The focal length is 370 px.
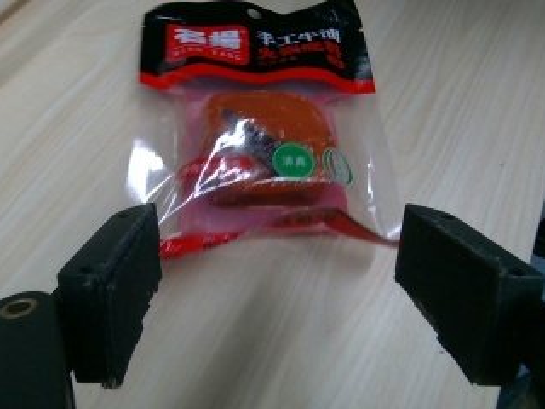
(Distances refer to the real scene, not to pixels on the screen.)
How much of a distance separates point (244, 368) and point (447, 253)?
90 mm

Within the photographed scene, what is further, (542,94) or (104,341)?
(542,94)

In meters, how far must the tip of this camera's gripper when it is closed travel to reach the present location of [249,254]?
0.046

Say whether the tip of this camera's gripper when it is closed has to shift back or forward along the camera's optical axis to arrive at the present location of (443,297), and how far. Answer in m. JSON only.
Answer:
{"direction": "back", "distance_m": 0.029}

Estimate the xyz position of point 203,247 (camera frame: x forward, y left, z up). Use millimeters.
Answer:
(141, 27, -17)

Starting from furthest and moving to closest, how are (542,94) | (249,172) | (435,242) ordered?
1. (542,94)
2. (249,172)
3. (435,242)

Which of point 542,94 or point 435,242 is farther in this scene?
point 542,94

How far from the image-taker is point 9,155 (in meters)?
0.158

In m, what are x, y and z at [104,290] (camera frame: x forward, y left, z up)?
(0.064, 0.030, -0.015)

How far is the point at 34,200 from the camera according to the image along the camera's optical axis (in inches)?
6.00

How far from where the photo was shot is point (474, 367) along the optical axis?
76mm

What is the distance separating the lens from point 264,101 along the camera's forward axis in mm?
163

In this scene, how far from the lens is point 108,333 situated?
0.065 meters

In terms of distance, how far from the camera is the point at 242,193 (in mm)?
144

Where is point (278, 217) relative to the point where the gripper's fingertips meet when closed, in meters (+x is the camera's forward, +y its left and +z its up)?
(0.032, 0.000, 0.003)

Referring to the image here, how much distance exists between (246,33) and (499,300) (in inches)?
6.66

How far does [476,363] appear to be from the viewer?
0.075 meters

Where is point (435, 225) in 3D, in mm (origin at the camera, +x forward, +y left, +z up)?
(88, -37, -5)

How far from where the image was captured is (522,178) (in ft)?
0.627

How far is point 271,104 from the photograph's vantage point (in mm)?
163

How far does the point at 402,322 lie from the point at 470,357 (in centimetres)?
8.1

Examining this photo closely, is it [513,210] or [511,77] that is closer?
[513,210]

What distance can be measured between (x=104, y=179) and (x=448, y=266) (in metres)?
0.140

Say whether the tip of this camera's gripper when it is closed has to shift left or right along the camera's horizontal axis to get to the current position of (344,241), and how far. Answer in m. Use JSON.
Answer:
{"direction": "right", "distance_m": 0.030}

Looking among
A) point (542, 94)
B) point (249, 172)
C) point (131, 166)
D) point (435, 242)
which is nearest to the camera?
point (435, 242)

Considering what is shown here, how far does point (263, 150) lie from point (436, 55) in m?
0.136

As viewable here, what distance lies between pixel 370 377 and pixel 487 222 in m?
0.092
